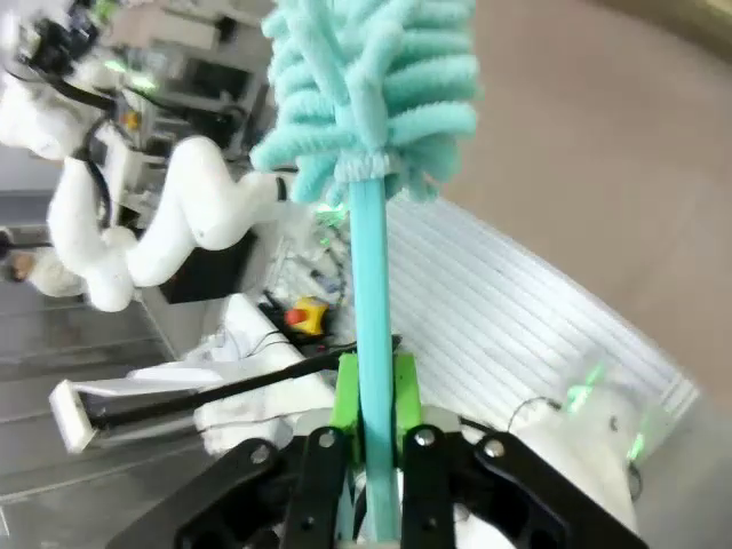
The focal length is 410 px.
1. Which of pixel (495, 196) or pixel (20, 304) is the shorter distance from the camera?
Should be pixel (495, 196).
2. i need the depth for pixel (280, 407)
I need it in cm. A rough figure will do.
It's roughly 104cm from the lens.
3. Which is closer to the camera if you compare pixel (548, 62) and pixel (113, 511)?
Should be pixel (548, 62).
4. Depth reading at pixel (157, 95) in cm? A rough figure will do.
About 175cm from the camera.
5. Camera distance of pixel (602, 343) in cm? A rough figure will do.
It's roughly 65cm from the lens.
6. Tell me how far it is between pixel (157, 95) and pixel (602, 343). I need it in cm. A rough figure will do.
About 213cm, straight-line.
